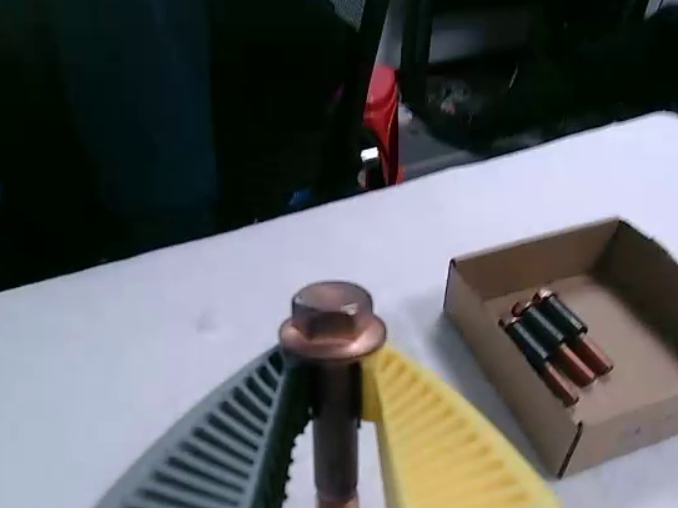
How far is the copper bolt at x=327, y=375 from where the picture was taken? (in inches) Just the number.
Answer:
4.5
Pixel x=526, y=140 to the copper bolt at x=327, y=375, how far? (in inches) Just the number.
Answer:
74.0
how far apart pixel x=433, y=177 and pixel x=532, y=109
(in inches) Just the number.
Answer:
57.1
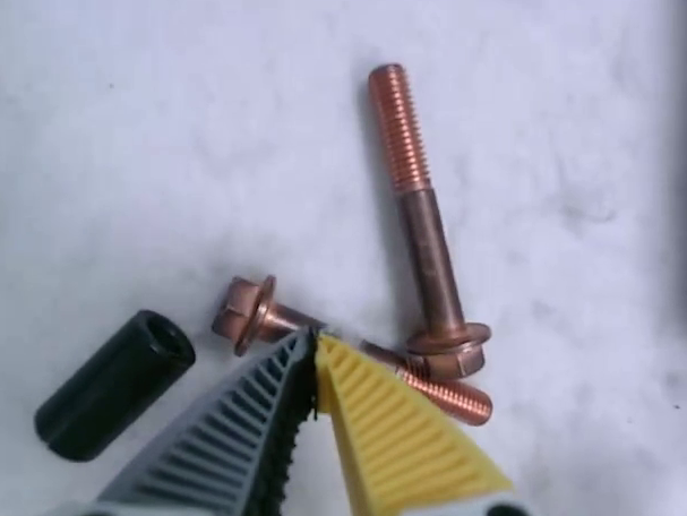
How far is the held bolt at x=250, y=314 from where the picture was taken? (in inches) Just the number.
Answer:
4.9
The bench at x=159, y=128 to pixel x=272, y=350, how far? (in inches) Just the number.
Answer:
2.3
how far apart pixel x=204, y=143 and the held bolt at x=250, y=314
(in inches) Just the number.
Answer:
1.6
